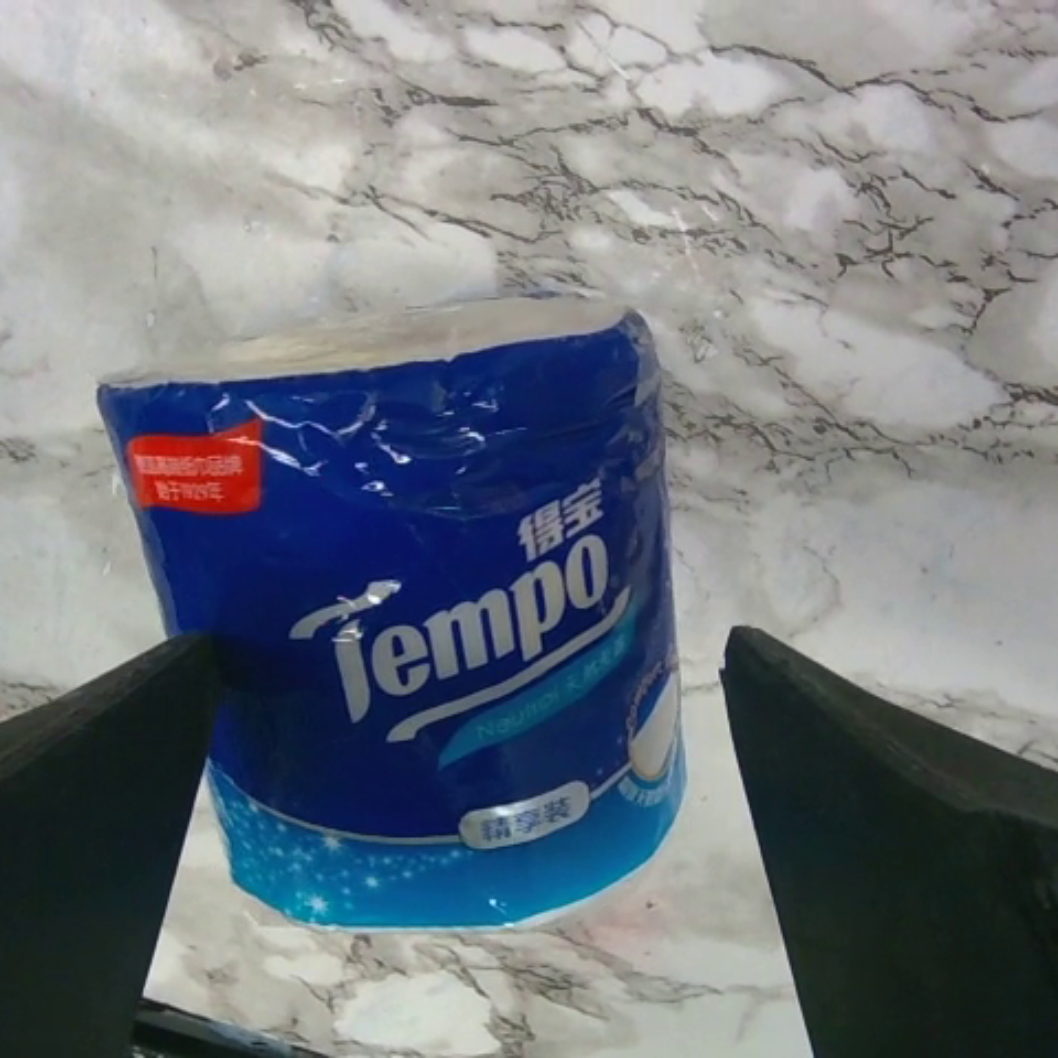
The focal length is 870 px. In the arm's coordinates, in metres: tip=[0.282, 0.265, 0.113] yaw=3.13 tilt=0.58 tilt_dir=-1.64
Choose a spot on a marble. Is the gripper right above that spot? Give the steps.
Marble: pixel (900, 225)
Going straight down, the gripper lands at: (466, 648)
Error right in the picture ≈ 0.114 m
Error up in the picture ≈ 0.073 m
Picture right, in the arm's axes = (cos(yaw), sin(yaw)) = (cos(3.13), sin(3.13)) = (-1.000, 0.012)
Picture up, in the arm's axes = (-sin(yaw), cos(yaw)) = (-0.012, -1.000)
Move = error right * picture right + error up * picture up = 0.114 * (-1.000, 0.012) + 0.073 * (-0.012, -1.000) = (-0.115, -0.072) m
Goal = tip + move = (0.282, 0.265) + (-0.115, -0.072) = (0.167, 0.193) m
Length of the move = sqrt((-0.115)^2 + (-0.072)^2) = 0.136 m
Lined up (within 0.02 m)? 0.136 >= 0.02, so no
